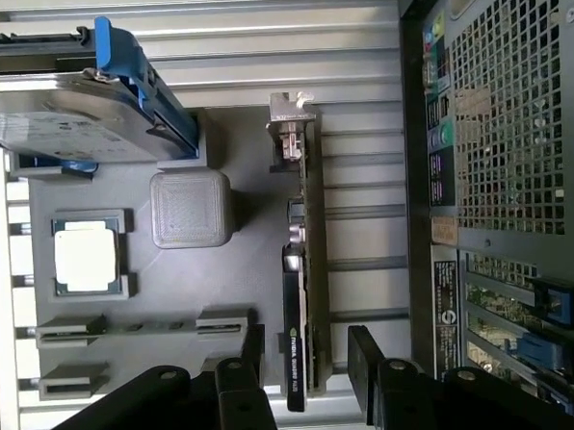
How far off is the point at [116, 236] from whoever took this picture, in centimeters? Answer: 26 centimeters.
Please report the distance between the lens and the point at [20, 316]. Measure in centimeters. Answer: 28 centimeters.
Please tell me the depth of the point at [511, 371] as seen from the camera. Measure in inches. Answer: 8 inches.
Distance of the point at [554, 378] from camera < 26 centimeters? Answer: Yes.
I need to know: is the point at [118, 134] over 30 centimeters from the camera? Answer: No.
